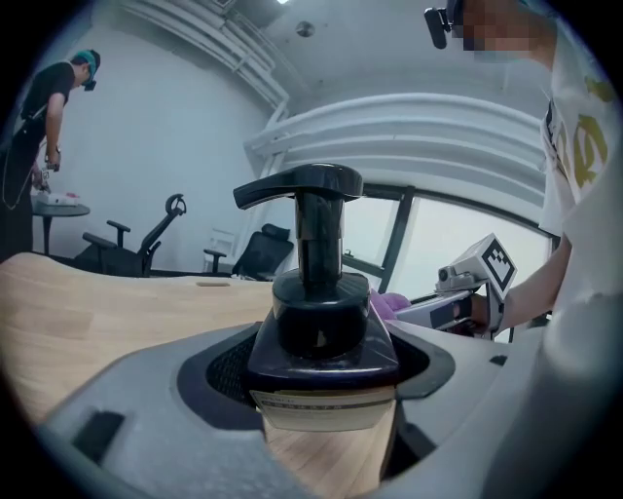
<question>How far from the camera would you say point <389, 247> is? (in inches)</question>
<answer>Around 52.1 in.</answer>
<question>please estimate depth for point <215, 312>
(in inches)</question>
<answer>Point <215, 312> sits about 11.8 in away.</answer>
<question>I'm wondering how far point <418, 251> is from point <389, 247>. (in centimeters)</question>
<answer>27.8 cm</answer>
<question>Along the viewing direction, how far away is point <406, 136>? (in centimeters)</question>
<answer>Approximately 93.4 cm.</answer>
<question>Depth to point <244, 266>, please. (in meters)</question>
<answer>1.408 m from the camera.</answer>
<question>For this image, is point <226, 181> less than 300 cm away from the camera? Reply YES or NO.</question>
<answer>YES</answer>
